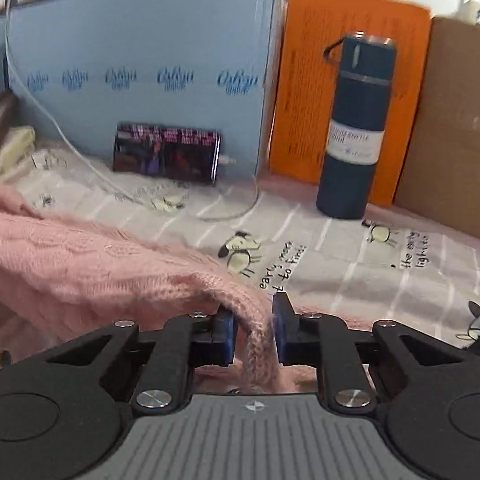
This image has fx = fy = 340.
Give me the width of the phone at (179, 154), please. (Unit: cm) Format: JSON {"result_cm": 7.0}
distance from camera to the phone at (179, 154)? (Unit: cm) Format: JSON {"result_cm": 44.6}
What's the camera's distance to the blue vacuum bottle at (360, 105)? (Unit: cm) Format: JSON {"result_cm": 33.7}
